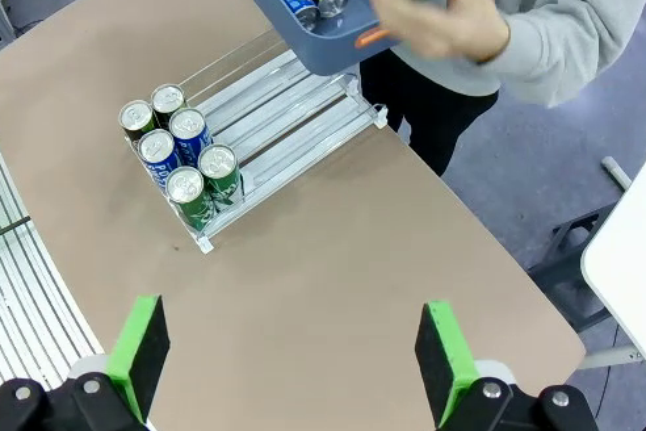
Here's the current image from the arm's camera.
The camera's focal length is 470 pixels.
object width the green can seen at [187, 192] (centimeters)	4.5
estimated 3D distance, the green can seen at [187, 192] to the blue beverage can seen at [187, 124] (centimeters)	10.2
